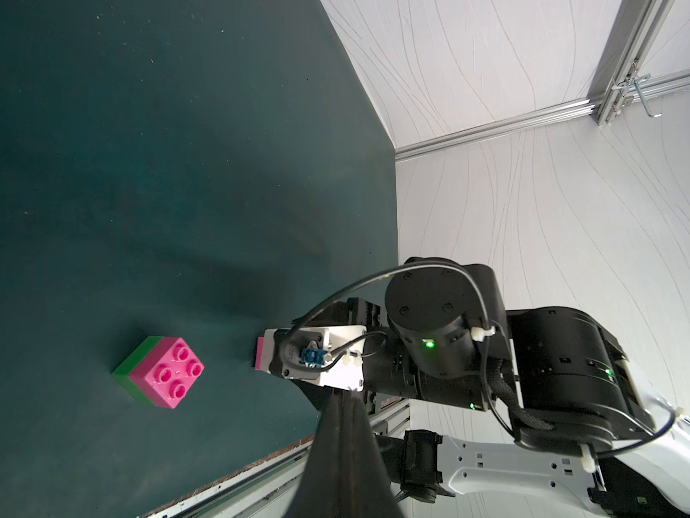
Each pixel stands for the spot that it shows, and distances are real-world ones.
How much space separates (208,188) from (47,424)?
7.67 inches

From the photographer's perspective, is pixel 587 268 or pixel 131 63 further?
pixel 587 268

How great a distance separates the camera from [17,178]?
0.17 metres

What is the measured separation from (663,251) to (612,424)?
739mm

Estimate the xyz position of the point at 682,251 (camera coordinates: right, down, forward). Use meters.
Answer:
(0.757, -0.017, 0.642)

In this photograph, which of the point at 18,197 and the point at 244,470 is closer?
the point at 18,197

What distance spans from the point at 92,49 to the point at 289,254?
0.25m

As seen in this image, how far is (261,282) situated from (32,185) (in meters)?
0.20

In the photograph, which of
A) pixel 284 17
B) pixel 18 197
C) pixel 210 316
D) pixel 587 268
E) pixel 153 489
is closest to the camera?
pixel 18 197

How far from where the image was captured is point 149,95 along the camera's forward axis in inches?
9.42

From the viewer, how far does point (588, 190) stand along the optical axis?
74.2 centimetres

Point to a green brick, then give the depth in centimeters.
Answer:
(130, 361), 20.3 centimeters

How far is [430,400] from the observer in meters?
0.24

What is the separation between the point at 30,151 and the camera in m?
0.17

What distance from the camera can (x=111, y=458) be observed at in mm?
195

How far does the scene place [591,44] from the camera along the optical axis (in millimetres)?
623

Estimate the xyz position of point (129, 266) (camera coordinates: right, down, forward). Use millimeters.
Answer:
(-159, 5, 215)

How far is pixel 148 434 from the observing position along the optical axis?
0.713 ft

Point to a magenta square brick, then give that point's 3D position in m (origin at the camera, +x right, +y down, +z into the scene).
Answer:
(169,373), at (-0.116, 0.070, 0.194)
